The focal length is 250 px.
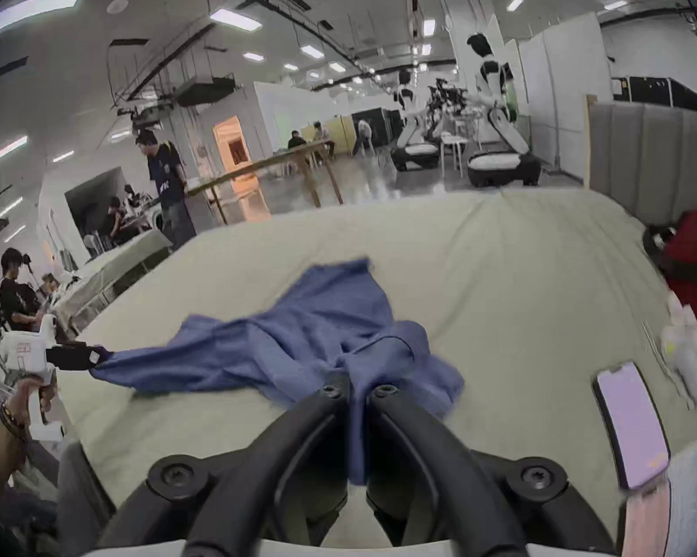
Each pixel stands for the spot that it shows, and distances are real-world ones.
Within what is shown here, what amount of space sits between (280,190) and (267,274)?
5.287 m

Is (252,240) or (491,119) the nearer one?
(252,240)

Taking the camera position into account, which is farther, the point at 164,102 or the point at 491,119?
the point at 164,102

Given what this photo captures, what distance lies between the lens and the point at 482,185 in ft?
6.508

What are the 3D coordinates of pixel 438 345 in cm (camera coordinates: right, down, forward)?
(12.3, 9.3, 32.1)

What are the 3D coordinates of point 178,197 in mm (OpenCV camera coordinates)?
(-1639, -755, 1968)

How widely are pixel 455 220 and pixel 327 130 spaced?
7.883 m

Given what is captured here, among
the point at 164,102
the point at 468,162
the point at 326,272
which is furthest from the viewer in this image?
the point at 164,102

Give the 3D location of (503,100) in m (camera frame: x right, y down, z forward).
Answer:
(1.290, -1.493, 1.474)

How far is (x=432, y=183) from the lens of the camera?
2.679m

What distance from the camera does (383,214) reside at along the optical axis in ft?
2.684

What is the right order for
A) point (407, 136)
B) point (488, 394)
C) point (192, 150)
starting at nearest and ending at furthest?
point (488, 394), point (407, 136), point (192, 150)

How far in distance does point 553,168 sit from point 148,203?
4.876 meters

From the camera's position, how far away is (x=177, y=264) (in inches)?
39.41

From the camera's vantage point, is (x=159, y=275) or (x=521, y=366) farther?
(x=159, y=275)

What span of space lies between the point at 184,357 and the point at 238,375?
0.145 metres

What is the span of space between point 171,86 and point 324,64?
481.2cm

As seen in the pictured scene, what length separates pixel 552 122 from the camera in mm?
1898

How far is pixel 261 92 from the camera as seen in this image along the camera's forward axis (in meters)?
5.536

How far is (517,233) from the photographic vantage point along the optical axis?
1.657 ft

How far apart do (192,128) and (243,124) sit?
1803 mm

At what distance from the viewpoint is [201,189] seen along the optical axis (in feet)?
6.802

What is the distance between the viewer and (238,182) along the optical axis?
22.549 ft
